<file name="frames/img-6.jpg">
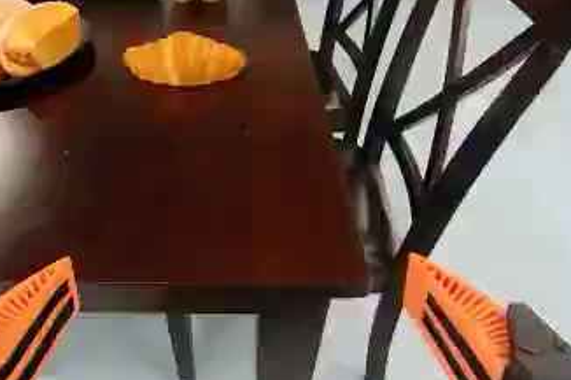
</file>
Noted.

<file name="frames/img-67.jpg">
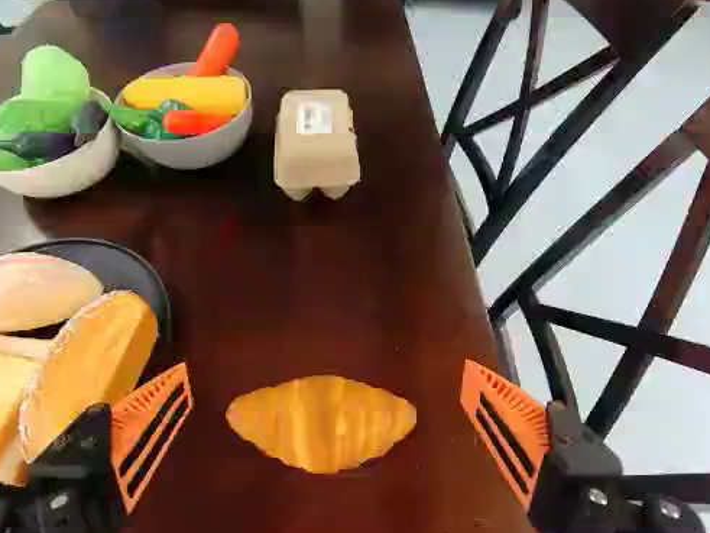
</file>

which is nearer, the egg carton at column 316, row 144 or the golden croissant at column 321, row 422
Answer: the golden croissant
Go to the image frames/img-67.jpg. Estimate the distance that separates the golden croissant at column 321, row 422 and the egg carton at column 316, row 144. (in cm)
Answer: 28.2 centimeters
